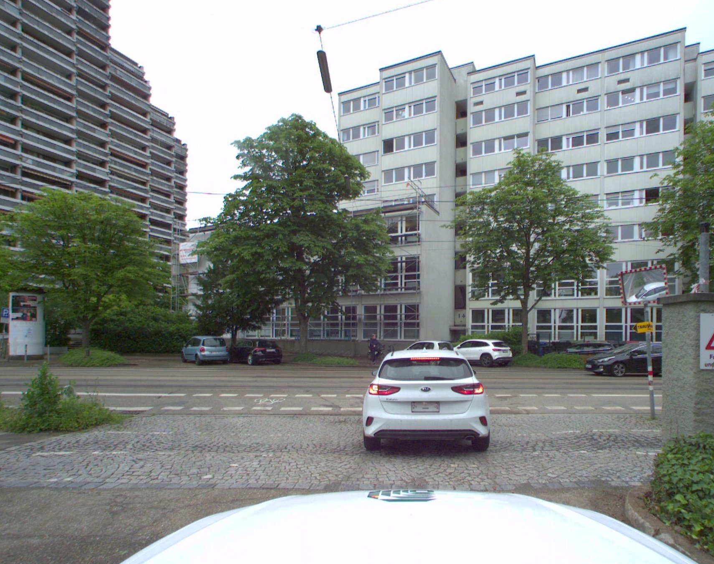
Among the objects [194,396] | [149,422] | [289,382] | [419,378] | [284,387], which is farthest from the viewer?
[289,382]

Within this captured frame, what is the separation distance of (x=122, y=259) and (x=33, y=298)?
5.04 metres

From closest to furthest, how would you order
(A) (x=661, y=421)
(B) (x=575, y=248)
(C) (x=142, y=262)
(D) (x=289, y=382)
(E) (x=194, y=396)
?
1. (A) (x=661, y=421)
2. (E) (x=194, y=396)
3. (D) (x=289, y=382)
4. (B) (x=575, y=248)
5. (C) (x=142, y=262)

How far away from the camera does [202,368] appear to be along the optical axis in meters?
21.4

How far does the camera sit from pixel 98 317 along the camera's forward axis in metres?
26.3

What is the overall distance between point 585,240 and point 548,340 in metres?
16.1

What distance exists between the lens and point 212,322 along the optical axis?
2914cm

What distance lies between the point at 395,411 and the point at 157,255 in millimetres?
26839

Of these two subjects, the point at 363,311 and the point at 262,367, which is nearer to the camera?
the point at 262,367

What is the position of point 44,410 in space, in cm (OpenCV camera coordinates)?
(-536, 223, 734)

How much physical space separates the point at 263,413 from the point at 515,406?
6014 mm

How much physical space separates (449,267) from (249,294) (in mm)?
18836

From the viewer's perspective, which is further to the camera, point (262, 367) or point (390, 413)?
point (262, 367)

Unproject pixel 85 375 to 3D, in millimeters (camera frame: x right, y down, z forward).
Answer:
(-10802, 3781, 17086)

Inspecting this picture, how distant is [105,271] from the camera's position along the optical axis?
25495 millimetres

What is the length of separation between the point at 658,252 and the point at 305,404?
3297 centimetres

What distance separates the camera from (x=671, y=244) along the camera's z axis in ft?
89.4

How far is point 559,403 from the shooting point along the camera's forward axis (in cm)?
953

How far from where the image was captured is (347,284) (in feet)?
93.2

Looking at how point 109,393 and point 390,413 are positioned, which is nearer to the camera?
point 390,413

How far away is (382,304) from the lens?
3279cm

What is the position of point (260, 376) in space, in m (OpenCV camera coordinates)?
(-3.76, 3.72, 16.09)

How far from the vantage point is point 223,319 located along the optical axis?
28.4 metres
